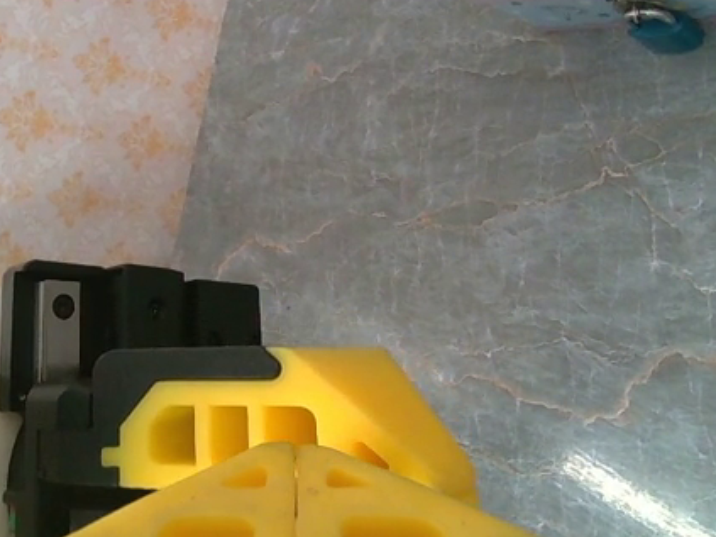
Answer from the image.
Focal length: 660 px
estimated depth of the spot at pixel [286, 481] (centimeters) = 8.0
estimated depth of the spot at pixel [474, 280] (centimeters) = 40.9
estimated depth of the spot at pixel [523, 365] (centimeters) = 38.2
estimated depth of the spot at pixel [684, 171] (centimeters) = 32.3
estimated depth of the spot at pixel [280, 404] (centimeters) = 11.8
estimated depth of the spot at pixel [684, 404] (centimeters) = 32.0
